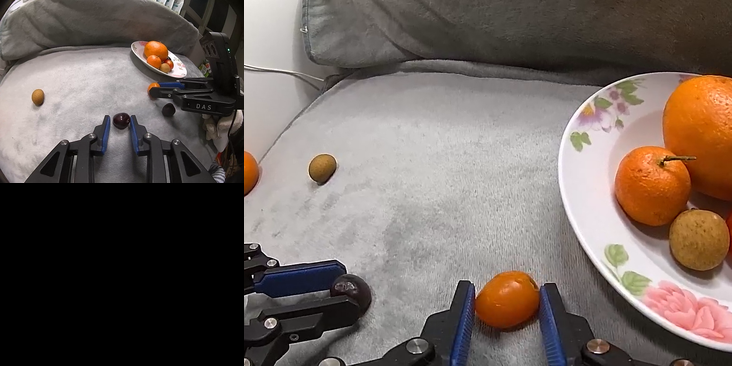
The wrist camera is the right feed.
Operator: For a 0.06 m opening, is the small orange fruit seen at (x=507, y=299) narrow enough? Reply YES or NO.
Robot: YES
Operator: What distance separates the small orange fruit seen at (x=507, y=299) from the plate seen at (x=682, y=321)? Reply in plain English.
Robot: Estimated: 0.068 m.
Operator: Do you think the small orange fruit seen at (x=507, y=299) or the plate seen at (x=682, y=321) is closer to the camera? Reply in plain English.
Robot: The plate, by the look of it.
